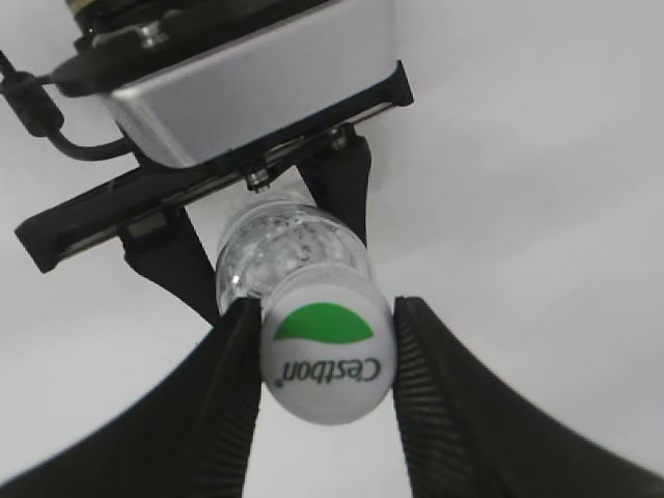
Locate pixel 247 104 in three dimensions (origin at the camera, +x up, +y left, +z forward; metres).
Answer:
(0.028, 0.019, 0.112)

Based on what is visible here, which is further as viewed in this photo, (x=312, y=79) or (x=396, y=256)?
(x=396, y=256)

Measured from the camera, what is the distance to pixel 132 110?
10.4cm

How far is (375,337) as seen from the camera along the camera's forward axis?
10.2cm

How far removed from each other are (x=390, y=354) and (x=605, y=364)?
0.277 meters

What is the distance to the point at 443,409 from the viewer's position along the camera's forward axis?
7.9 cm

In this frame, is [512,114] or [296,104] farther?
[512,114]

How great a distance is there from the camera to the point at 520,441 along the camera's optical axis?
2.61 inches

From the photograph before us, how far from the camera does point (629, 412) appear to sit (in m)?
0.329

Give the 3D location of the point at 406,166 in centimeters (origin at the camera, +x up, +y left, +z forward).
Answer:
(3.6, -4.1, 28.9)

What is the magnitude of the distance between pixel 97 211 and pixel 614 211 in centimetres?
28.5

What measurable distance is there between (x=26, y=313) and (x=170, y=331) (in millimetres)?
77

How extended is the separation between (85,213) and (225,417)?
0.120 metres

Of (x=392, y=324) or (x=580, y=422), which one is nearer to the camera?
(x=392, y=324)

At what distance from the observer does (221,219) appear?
0.277 m

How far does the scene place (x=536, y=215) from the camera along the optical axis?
304 mm

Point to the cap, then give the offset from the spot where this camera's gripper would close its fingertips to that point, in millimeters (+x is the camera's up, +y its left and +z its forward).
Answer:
[327,358], offset (-1, 0, -18)

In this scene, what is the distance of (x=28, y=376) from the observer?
0.951ft
